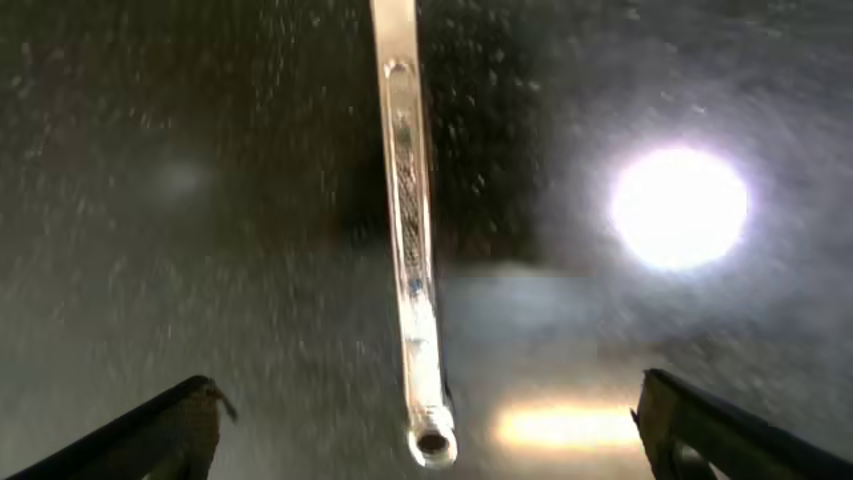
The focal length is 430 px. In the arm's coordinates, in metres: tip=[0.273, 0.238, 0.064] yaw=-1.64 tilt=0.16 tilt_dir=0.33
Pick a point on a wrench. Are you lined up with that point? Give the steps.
Wrench: at (405, 240)
Where the gripper would land: (439, 294)
Error right in the image: about -0.011 m
Error up in the image: about 0.019 m
Image right, in the arm's axes = (cos(yaw), sin(yaw)) = (cos(-1.64), sin(-1.64)) = (-0.069, -0.998)
Image up, in the arm's axes = (-sin(yaw), cos(yaw)) = (0.998, -0.069)
Move = error right * image right + error up * image up = -0.011 * (-0.069, -0.998) + 0.019 * (0.998, -0.069) = (0.020, 0.010) m
Goal = tip + move = (0.273, 0.238) + (0.020, 0.010) = (0.293, 0.248) m
Length of the move = sqrt(0.020^2 + 0.010^2) = 0.022 m
Lined up (within 0.02 m)? 0.022 >= 0.02, so no
